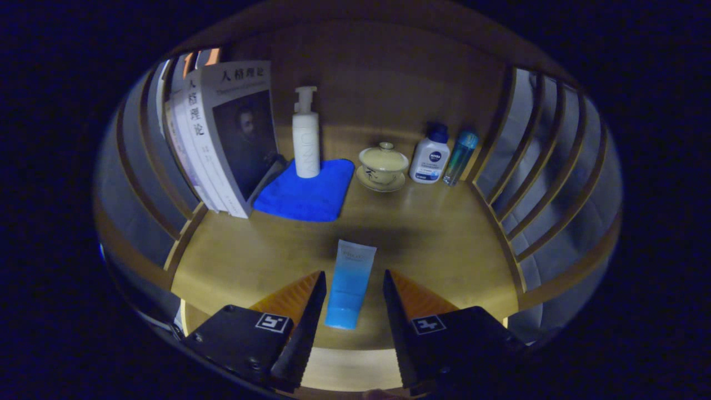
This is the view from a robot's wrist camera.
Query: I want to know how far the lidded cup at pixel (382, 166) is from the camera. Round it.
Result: The lidded cup at pixel (382, 166) sits about 26 centimetres away.
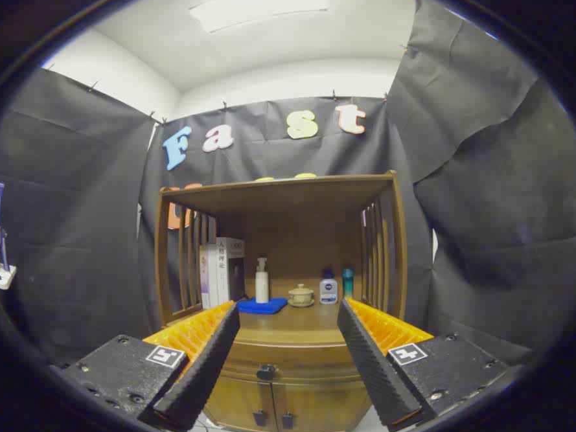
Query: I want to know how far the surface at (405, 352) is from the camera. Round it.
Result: The surface at (405, 352) sits about 6 centimetres away.
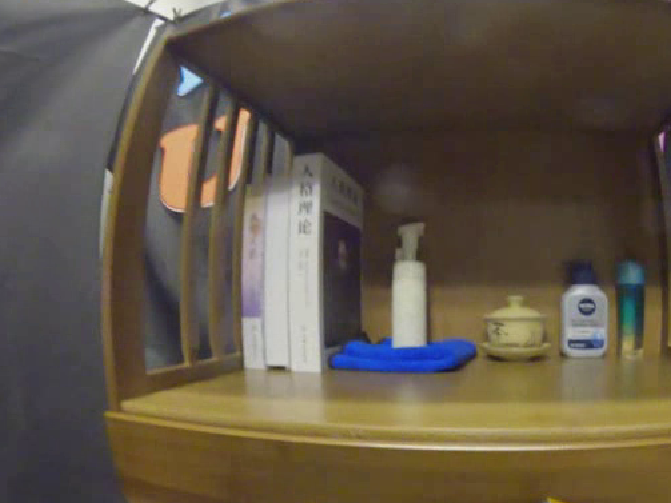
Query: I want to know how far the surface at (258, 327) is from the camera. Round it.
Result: The surface at (258, 327) sits about 47 centimetres away.
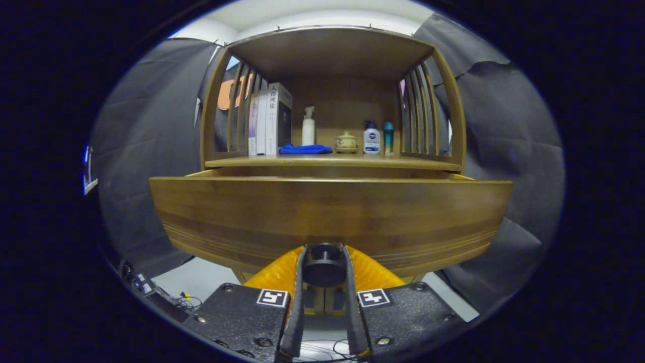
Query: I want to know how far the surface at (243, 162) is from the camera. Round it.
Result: The surface at (243, 162) sits about 26 centimetres away.
